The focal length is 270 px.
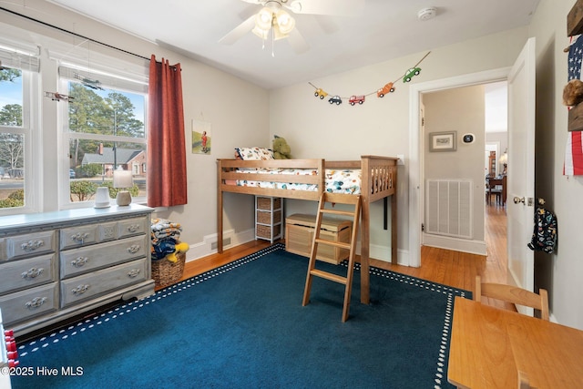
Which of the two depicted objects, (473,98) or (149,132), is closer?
(149,132)

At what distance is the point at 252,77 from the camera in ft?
12.3

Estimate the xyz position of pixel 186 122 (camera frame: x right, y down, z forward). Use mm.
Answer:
(-1246, -852, 3141)

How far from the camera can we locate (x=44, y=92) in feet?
7.04

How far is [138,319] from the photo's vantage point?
1.97m

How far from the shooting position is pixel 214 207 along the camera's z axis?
353 cm

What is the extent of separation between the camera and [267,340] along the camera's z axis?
5.73 feet

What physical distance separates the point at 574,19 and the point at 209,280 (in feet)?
9.42

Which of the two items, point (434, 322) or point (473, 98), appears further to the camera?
point (473, 98)

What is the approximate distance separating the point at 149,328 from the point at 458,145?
4.11 m

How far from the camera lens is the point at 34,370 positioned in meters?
1.47

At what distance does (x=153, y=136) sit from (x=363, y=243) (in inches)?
91.4

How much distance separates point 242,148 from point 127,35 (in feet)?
5.33

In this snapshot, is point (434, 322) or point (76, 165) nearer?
point (434, 322)

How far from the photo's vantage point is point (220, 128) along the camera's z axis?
11.6 feet

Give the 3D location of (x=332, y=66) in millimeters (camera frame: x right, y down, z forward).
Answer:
(515, -1596, 3295)

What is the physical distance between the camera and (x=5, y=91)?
6.63 ft

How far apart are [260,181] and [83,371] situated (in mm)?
2115

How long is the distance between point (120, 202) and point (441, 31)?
3.36m

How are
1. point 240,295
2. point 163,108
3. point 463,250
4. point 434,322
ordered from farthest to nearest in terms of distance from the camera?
1. point 463,250
2. point 163,108
3. point 240,295
4. point 434,322

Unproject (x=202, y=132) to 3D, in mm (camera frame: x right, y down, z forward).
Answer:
(-1108, -773, 3309)

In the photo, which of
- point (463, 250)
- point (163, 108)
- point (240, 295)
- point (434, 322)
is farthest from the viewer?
point (463, 250)

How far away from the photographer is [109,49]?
2480 mm
